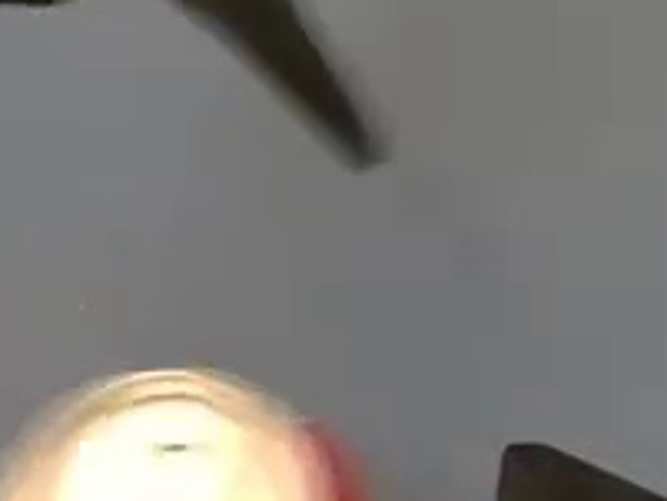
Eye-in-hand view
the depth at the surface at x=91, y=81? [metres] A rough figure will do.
It's about 0.40 metres away.
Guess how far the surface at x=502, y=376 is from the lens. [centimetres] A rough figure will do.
Depth: 31 centimetres.
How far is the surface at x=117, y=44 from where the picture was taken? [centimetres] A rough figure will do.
It's about 41 centimetres away.
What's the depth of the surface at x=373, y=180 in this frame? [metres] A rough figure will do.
Looks like 0.36 metres.
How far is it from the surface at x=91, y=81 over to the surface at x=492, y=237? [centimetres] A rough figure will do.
Close to 17 centimetres.
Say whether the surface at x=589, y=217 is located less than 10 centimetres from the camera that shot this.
No
